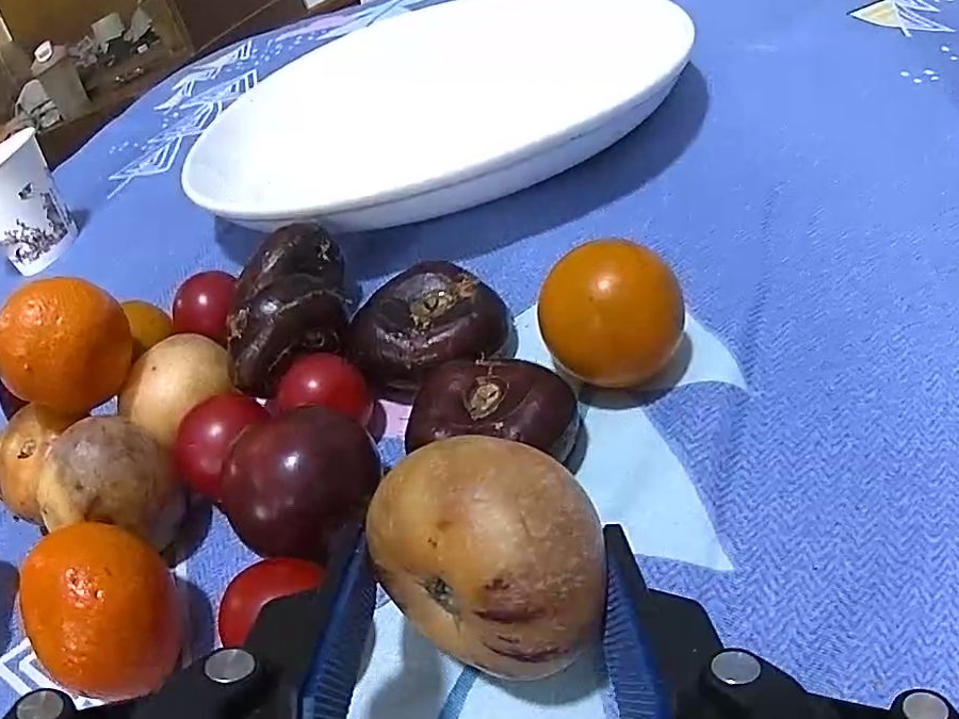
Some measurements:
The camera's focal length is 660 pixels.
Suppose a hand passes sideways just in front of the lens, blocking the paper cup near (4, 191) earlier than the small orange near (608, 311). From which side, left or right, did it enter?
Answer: left
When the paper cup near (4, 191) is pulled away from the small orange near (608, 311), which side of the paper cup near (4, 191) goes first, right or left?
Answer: left
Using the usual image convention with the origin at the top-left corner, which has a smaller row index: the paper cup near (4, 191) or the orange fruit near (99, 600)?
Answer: the paper cup
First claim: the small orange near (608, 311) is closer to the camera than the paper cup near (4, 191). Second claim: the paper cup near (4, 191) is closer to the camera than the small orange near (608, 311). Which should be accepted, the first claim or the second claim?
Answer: the first claim
